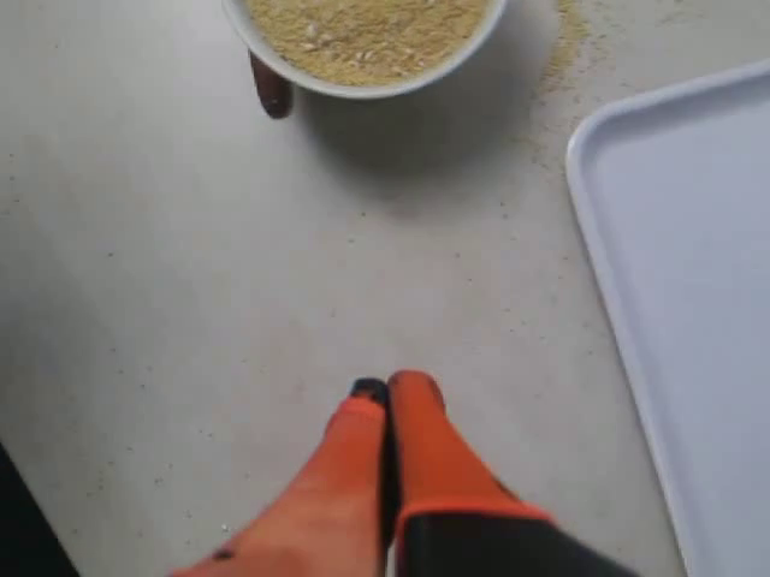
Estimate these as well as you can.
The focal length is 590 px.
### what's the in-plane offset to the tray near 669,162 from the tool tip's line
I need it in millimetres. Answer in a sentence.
Getting the TCP in line with the tray takes 135 mm to the right and 20 mm up.

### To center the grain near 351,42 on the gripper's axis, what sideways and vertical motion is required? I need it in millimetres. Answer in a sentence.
In the tool frame, pointing the fingers straight at the grain near 351,42 calls for a shift of 13 mm to the left and 74 mm up.

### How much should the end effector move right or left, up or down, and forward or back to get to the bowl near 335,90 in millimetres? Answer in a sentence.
To touch the bowl, the robot must shift its gripper 20 mm to the left, 56 mm up and 149 mm forward.

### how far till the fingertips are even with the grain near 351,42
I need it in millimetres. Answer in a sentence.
Only counting the approach direction, the grain near 351,42 is forward of the fingertip plane by 170 mm.

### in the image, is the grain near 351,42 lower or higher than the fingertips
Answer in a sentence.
In the image, the grain near 351,42 appears higher than the fingertips.

